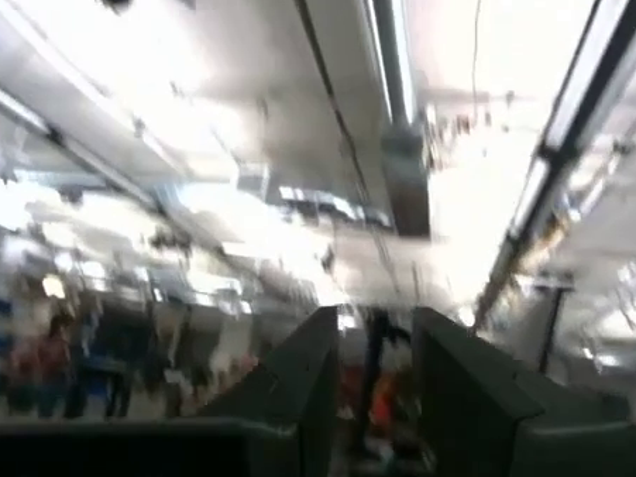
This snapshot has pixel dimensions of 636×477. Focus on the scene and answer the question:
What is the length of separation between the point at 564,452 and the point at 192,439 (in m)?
0.038

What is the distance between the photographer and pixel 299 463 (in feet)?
0.183

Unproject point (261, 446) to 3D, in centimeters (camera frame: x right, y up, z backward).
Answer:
(-0.5, -1.7, -3.8)

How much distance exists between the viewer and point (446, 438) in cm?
8.0

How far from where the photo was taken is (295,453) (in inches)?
2.06

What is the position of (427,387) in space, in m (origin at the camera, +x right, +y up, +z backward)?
(0.022, -0.030, -0.089)

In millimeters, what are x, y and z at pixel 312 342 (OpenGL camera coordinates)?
(-1, -19, -84)

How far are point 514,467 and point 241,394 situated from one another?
38mm

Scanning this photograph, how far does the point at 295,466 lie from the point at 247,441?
0.82 inches

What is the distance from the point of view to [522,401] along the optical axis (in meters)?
0.061

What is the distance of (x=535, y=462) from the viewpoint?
5.3cm

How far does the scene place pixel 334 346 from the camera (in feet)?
0.277

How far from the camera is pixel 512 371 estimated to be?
7.0 centimetres

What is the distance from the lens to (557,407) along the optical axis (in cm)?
5.9

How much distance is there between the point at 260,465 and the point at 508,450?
1.49 inches

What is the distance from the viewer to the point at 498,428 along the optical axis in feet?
0.201

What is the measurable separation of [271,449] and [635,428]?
0.031 m
